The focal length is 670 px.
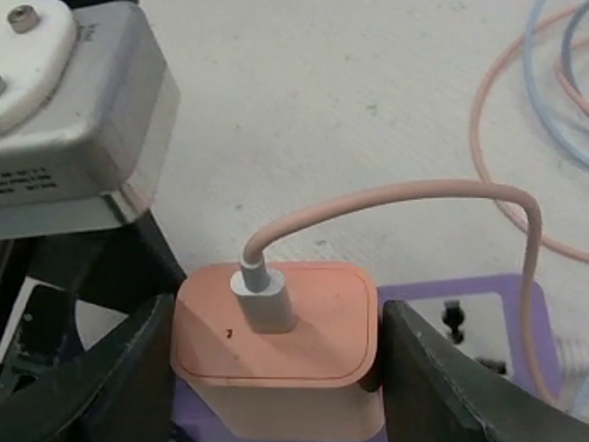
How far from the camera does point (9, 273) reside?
18.0cm

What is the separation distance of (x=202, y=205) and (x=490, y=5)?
0.544ft

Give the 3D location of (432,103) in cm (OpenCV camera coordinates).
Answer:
(6.2, -5.3, 30.6)

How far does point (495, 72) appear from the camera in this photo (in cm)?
30.4

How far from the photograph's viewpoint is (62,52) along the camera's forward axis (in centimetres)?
12.0

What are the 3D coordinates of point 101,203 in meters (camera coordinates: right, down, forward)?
(-0.035, -0.003, 0.120)

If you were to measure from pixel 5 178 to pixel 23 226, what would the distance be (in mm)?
14

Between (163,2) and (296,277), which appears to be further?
(163,2)

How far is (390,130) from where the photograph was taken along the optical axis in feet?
1.00

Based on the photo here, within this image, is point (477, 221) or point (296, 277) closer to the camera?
point (296, 277)

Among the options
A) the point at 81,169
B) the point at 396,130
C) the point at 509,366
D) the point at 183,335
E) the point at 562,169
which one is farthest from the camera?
the point at 396,130

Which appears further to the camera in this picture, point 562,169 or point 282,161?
point 282,161

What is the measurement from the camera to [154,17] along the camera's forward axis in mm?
376

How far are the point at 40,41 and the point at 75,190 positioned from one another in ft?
0.09

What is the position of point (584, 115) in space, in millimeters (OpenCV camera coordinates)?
(123, -45, 285)

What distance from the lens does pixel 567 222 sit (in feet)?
0.88

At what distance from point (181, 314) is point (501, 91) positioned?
21.1 centimetres

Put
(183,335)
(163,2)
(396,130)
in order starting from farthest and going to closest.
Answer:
(163,2)
(396,130)
(183,335)

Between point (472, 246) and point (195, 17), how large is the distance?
0.20 m

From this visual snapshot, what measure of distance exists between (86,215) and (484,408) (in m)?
0.08

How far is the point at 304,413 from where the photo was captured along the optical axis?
0.14 meters

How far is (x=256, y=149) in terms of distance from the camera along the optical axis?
1.050 feet

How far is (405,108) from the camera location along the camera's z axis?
0.31 m
